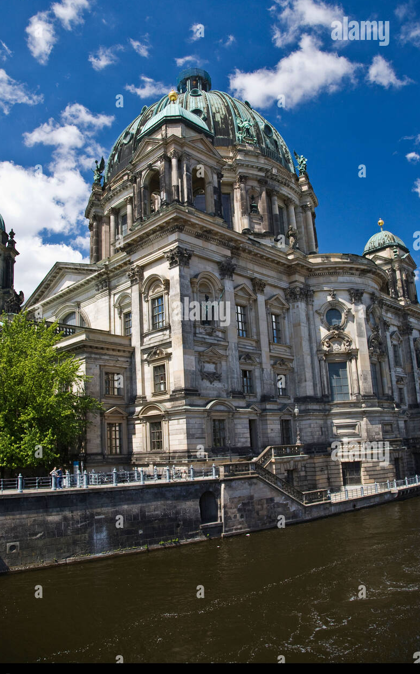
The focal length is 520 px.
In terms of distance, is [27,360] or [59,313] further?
[59,313]

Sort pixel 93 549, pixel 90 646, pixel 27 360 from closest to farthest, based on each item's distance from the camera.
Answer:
pixel 90 646 → pixel 93 549 → pixel 27 360

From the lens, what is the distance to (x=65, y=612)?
1600 centimetres

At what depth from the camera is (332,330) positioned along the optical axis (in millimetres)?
45910

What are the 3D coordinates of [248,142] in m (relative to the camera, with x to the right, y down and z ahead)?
(3.91, -19.61, 52.61)

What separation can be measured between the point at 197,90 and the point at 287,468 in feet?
144

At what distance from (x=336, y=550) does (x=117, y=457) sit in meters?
17.1

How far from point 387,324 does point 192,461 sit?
3517 centimetres

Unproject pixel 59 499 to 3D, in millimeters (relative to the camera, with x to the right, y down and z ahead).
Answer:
(-6438, 6930, 22096)

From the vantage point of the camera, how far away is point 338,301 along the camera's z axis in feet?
154

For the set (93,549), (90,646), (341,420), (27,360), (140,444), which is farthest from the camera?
(341,420)

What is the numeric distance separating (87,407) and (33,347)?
5083 mm

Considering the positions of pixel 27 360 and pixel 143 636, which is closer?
pixel 143 636

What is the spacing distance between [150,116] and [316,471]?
3967cm

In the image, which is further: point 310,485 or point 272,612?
point 310,485

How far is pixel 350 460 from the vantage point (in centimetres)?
4277

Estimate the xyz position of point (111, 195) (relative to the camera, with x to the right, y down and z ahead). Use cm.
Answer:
(-1001, -1438, 5293)

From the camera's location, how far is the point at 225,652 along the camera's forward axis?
43.3 feet

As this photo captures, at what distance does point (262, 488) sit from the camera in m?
30.2

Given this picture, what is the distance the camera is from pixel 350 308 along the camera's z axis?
153ft

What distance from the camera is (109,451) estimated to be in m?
36.0

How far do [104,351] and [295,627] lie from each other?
2496 centimetres

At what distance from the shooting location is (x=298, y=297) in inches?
1792
